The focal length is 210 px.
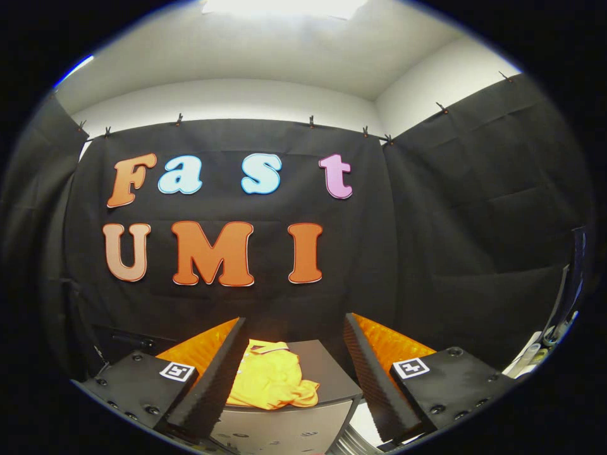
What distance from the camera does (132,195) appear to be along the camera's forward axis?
0.82 meters

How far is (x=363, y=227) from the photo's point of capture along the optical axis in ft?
3.76

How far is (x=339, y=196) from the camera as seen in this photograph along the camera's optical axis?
115.2cm

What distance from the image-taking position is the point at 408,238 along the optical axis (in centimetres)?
112.0

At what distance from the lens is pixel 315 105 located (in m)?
1.53

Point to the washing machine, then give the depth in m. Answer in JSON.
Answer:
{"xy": [332, 372], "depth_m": 0.349}

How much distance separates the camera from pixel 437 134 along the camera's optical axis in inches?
36.47

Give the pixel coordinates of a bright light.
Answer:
(282, 6)

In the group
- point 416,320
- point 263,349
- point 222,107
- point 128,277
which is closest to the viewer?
point 263,349

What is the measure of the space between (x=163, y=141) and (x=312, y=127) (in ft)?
3.22

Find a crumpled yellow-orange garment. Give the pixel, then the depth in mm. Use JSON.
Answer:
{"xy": [274, 381], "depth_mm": 299}

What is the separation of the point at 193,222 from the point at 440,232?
4.052 feet

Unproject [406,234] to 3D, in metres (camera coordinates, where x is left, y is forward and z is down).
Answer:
(-0.617, 1.138, 0.040)

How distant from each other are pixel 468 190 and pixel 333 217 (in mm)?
756

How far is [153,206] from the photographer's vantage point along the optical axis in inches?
33.11

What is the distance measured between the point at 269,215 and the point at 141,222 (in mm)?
669

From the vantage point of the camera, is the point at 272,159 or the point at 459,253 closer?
the point at 459,253

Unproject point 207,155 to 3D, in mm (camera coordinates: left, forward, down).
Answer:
(530, 1009, -467)

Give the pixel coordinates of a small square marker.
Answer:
(176,370)

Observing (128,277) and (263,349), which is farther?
(128,277)

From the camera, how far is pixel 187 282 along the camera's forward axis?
798 mm
